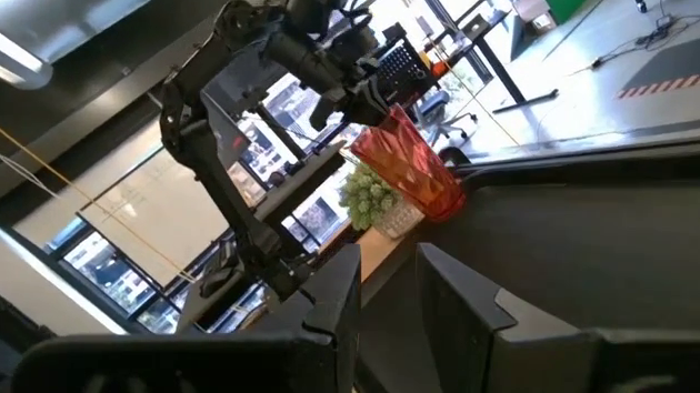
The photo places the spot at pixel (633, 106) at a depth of 7 ft.
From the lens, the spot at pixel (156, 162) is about 11 ft away.
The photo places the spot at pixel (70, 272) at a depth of 11 ft.
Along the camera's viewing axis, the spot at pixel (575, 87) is 9 ft out.
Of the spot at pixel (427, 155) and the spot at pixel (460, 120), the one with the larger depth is the spot at pixel (460, 120).
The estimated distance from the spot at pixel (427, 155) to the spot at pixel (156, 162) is 11 ft.
